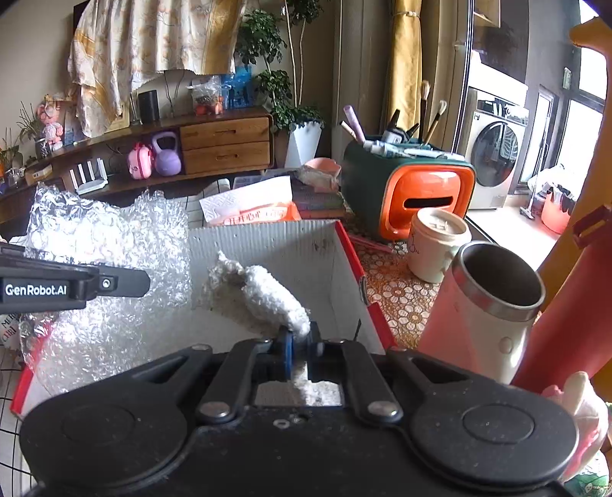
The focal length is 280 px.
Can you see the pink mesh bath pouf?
no
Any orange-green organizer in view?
yes
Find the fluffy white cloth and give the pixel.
(264, 298)
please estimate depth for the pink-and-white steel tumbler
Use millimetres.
164mm
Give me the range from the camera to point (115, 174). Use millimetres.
1558mm
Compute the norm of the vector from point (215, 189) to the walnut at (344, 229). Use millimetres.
This photo doesn't show any walnut.
